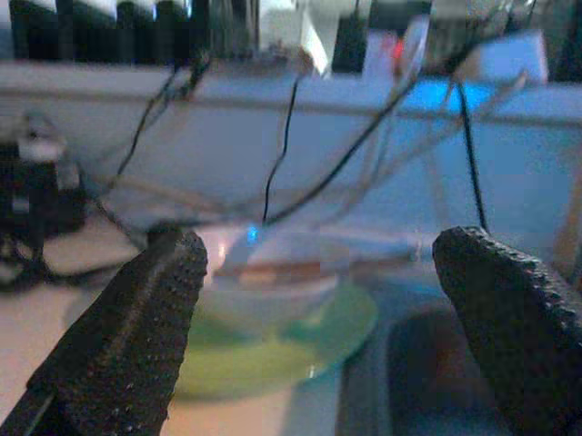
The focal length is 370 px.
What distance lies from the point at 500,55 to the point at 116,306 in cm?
44.8

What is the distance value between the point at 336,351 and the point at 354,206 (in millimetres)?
235

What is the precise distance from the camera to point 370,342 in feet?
1.030

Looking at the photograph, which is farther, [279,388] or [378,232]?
[378,232]

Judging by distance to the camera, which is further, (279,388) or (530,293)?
(279,388)

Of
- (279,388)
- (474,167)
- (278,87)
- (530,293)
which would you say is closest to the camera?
(530,293)

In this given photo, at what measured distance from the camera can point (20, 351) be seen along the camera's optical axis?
273 millimetres

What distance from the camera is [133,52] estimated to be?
0.537 m

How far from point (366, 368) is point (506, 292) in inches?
9.13

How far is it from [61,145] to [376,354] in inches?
19.68

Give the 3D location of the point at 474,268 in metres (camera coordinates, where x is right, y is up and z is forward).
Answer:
(0.041, -0.011, 0.084)

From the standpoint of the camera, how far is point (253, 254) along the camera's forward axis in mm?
364

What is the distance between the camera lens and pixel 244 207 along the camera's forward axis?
1.648 ft

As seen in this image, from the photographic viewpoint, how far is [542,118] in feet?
1.351

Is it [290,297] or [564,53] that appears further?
[564,53]

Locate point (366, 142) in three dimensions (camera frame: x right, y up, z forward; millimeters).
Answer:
(87, 93, 446)

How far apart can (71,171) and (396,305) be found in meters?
0.459

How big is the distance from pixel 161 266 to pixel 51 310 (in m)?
0.323

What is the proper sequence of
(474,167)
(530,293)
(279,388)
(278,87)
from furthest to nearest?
(278,87) > (474,167) > (279,388) > (530,293)

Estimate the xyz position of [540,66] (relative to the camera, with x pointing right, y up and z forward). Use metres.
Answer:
(0.255, 0.159, 0.380)

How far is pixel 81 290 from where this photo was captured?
0.367m

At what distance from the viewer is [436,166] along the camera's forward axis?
1.453 ft

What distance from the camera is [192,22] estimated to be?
20.05 inches
